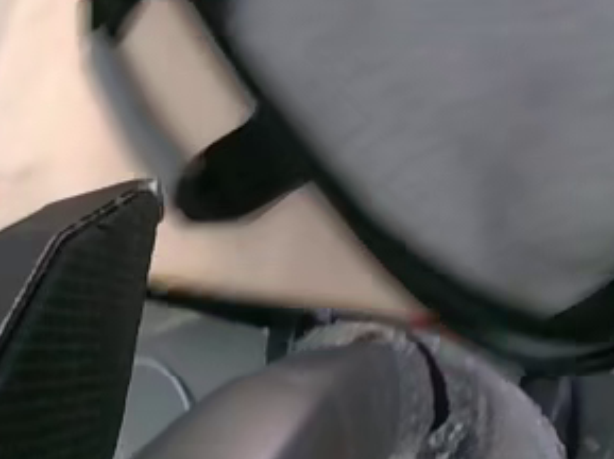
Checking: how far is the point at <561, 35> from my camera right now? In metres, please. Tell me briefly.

The point at <561, 35> appears at a camera distance of 0.184m.

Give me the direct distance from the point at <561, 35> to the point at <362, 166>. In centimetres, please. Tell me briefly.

The straight-line distance between the point at <561, 35> and the point at <362, 166> is 6.1cm.

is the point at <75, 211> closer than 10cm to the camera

yes

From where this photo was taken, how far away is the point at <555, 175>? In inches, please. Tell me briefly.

From the viewpoint of this photo, the point at <555, 175> is 7.2in away.

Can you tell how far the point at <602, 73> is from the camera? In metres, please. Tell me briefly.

Looking through the camera, the point at <602, 73> is about 0.177m away.

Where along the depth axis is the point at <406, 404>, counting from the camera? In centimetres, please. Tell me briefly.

In this image, the depth of the point at <406, 404> is roughly 51.0cm.

